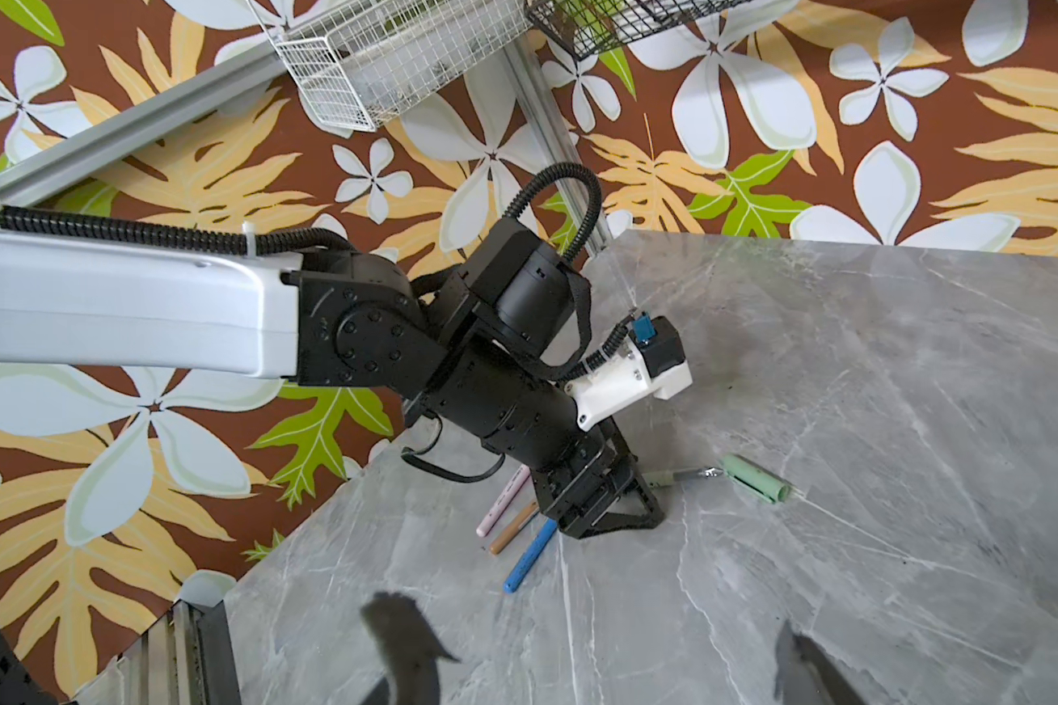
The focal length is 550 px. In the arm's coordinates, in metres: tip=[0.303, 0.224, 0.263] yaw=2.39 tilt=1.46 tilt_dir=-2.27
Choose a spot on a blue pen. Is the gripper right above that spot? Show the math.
Blue pen: at (521, 567)
Where the gripper would land: below the picture
Offset right in the picture ~ -0.175 m
Offset up in the picture ~ 0.236 m
Picture right, in the arm's axes = (cos(yaw), sin(yaw)) = (cos(2.39), sin(2.39)) = (-0.731, 0.683)
Picture up, in the arm's axes = (-sin(yaw), cos(yaw)) = (-0.683, -0.731)
Move = offset right * picture right + offset up * picture up = -0.175 * (-0.731, 0.683) + 0.236 * (-0.683, -0.731) = (-0.033, -0.292) m
Goal = tip + move = (0.303, 0.224) + (-0.033, -0.292) = (0.270, -0.068) m
Distance to move = sqrt((-0.033)**2 + (-0.292)**2) = 0.294 m
Lined up (within 0.02 m)? 0.294 >= 0.02, so no
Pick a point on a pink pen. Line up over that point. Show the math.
Pink pen: at (500, 509)
Where the gripper would land: below the picture
Offset right in the picture ~ -0.208 m
Offset up in the picture ~ 0.307 m
Picture right, in the arm's axes = (cos(yaw), sin(yaw)) = (cos(2.39), sin(2.39)) = (-0.731, 0.683)
Picture up, in the arm's axes = (-sin(yaw), cos(yaw)) = (-0.683, -0.731)
Move = offset right * picture right + offset up * picture up = -0.208 * (-0.731, 0.683) + 0.307 * (-0.683, -0.731) = (-0.058, -0.366) m
Goal = tip + move = (0.303, 0.224) + (-0.058, -0.366) = (0.245, -0.142) m
Distance to move = sqrt((-0.058)**2 + (-0.366)**2) = 0.371 m
Lined up to begin with (within 0.02 m)? 0.371 >= 0.02, so no
